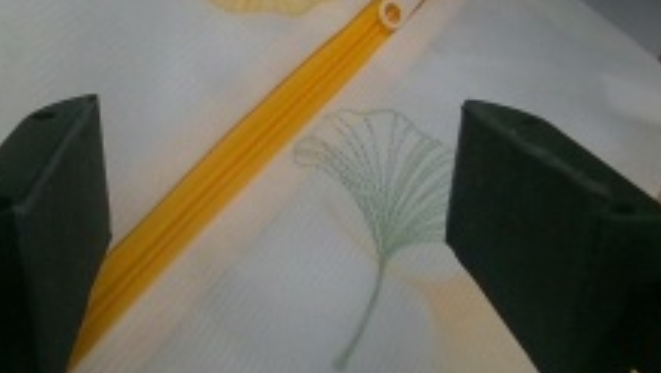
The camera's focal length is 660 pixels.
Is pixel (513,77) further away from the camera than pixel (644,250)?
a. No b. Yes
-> b
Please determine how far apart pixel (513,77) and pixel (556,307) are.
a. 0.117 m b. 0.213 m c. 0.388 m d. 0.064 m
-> a
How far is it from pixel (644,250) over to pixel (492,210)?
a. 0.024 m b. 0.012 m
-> a
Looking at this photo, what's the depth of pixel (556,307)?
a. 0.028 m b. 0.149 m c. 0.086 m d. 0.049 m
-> c
